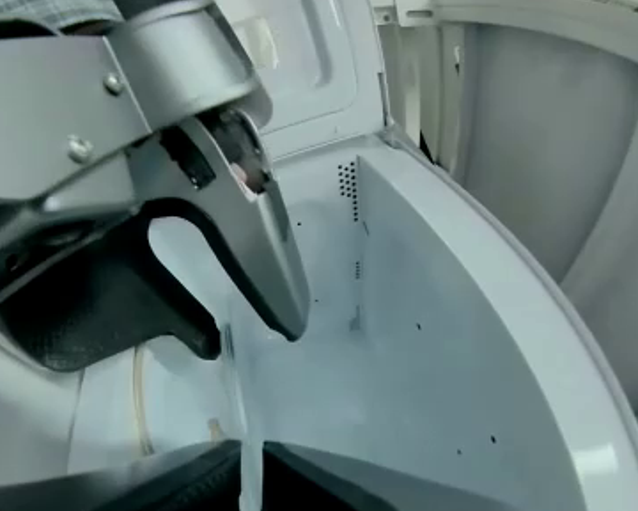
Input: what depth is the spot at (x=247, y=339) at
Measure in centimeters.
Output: It's about 34.5cm away.
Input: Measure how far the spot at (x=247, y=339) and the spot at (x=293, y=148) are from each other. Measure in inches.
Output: It comes to 10.0in.
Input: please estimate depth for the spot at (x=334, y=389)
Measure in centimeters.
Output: 31.6cm from the camera.
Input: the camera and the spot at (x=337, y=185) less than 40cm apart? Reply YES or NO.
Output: YES
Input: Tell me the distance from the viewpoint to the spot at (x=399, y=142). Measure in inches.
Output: I'd estimate 8.3in.
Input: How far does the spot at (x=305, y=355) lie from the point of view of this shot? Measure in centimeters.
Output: Around 34.7cm.
